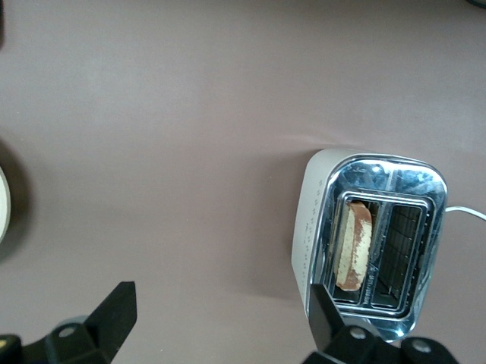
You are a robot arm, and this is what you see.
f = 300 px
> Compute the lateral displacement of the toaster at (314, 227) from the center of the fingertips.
10.2 cm to the right
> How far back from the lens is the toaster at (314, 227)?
38.2 cm
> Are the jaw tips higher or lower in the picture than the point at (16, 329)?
Higher
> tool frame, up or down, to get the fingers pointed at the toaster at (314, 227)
Down
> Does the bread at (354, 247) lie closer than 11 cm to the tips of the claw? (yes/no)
No
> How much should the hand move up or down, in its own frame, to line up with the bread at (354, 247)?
2.9 cm down
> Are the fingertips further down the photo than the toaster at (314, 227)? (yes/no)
Yes
